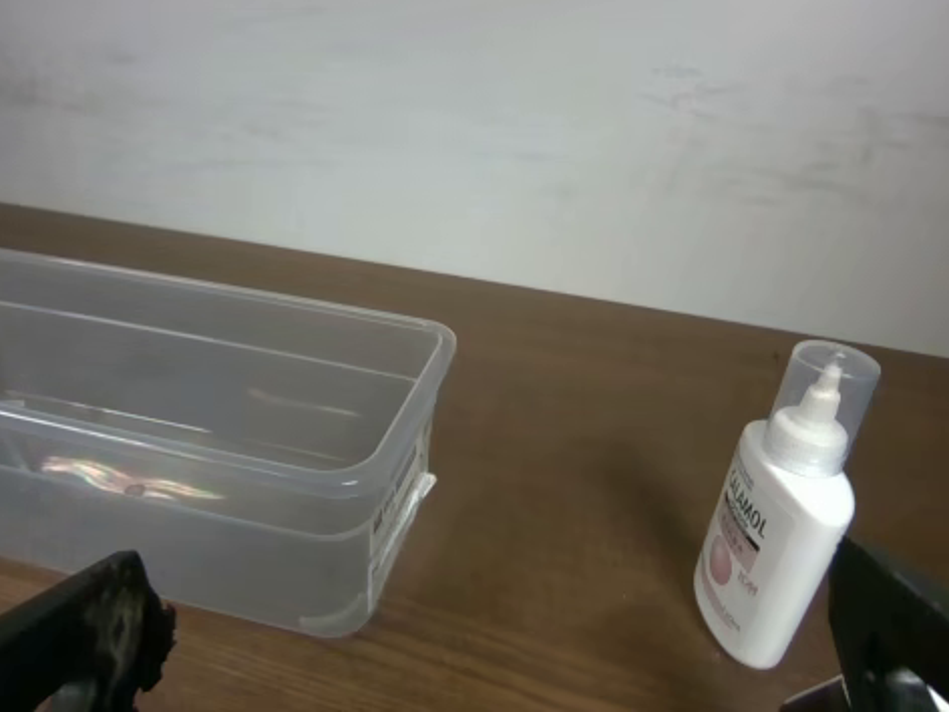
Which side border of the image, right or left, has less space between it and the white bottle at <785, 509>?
Right.
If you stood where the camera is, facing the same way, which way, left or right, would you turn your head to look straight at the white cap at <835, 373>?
Right.
